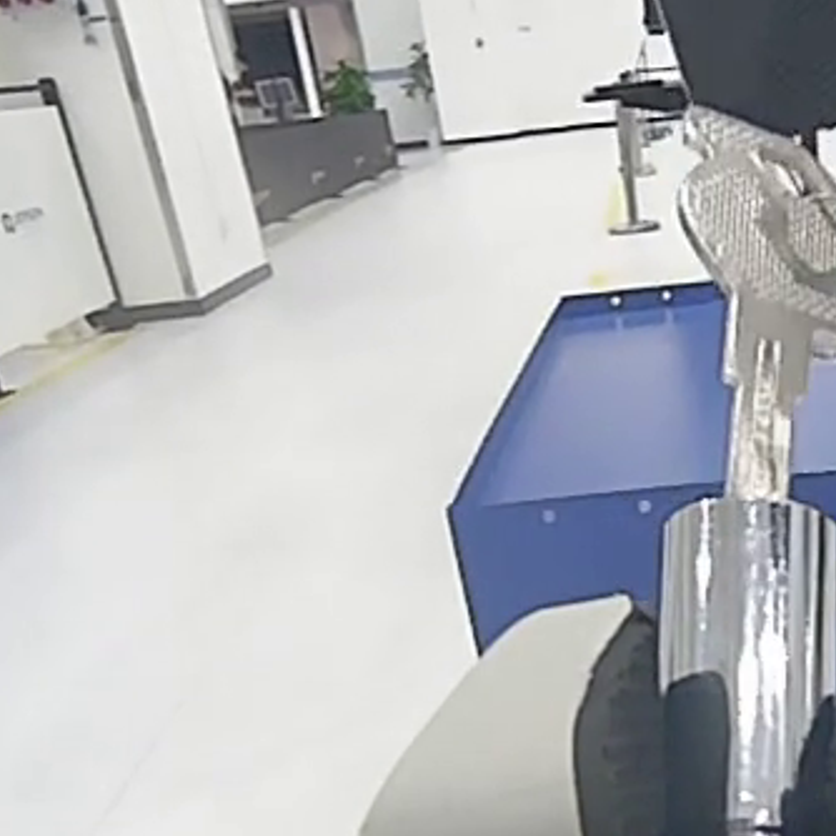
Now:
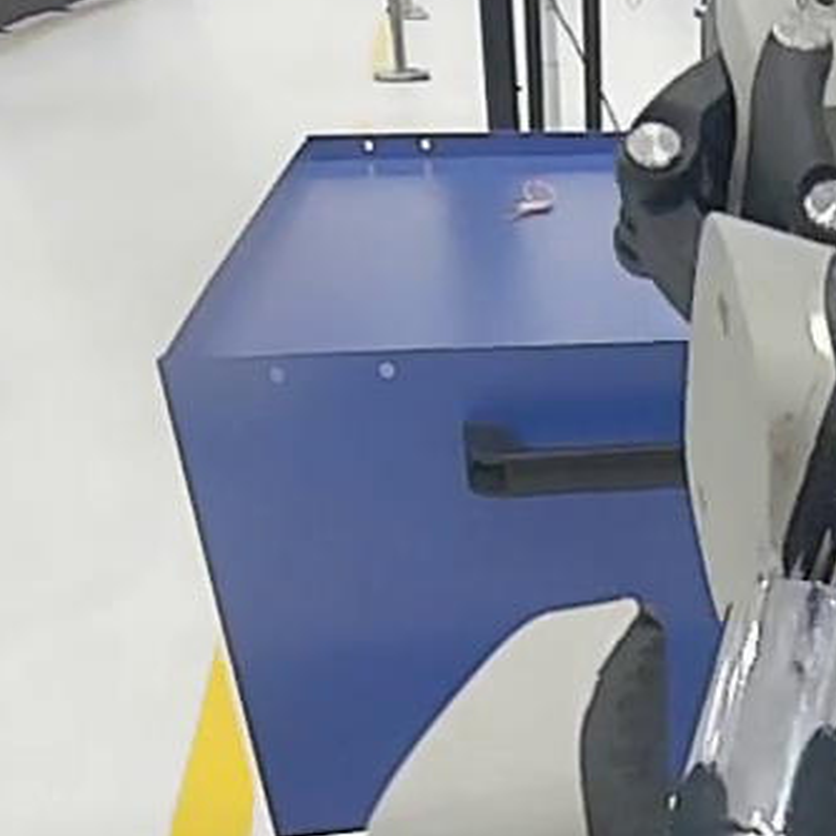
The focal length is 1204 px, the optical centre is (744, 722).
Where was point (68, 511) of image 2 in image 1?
[346, 641]
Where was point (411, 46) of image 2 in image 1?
[642, 200]
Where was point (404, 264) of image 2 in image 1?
[652, 406]
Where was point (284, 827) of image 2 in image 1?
out of view
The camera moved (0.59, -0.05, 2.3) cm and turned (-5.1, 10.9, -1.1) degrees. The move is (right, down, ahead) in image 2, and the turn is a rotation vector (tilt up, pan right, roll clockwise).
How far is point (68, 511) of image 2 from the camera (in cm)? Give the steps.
In image 1: (346, 641)
Lens distortion: too large to triangulate
Depth ≈ 220.1 cm
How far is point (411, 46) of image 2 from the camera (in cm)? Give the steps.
In image 1: (642, 200)
Lens distortion: too large to triangulate
Depth ≈ 561.6 cm
